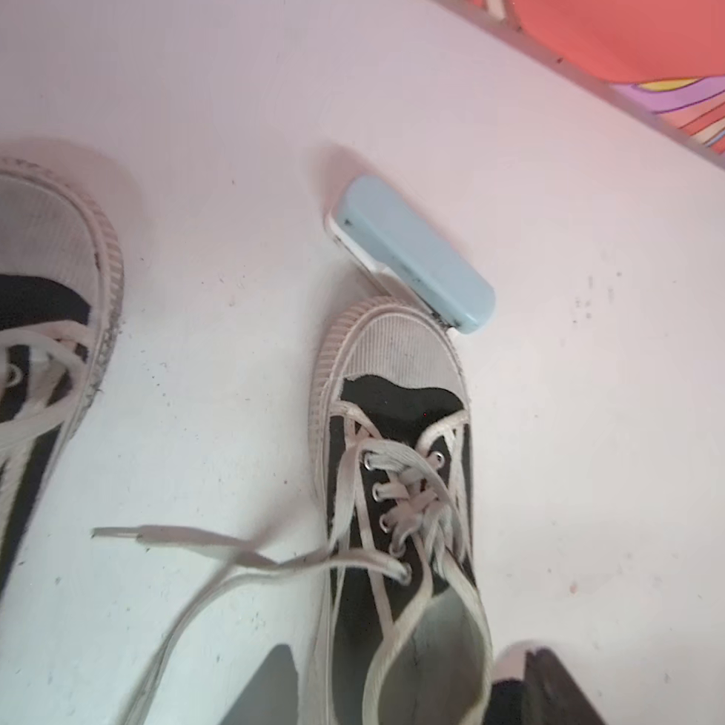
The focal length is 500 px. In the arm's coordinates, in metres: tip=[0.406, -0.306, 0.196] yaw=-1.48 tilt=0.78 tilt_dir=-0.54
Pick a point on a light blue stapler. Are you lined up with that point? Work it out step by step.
Light blue stapler: pixel (410, 253)
Going straight down, the gripper lands at: (222, 547)
Offset right in the image: about 0.084 m
Offset up in the image: about 0.146 m
Image right, in the arm's axes = (cos(yaw), sin(yaw)) = (cos(-1.48), sin(-1.48)) = (0.091, -0.996)
Image up, in the arm's axes = (-sin(yaw), cos(yaw)) = (0.996, 0.091)
Move = offset right * image right + offset up * image up = 0.084 * (0.091, -0.996) + 0.146 * (0.996, 0.091) = (0.153, -0.070) m
New position = tip + move = (0.406, -0.306) + (0.153, -0.070) = (0.559, -0.376) m
Length of the move = sqrt(0.153^2 + (-0.070)^2) = 0.168 m
Lined up (within 0.02 m)? 0.168 >= 0.02, so no
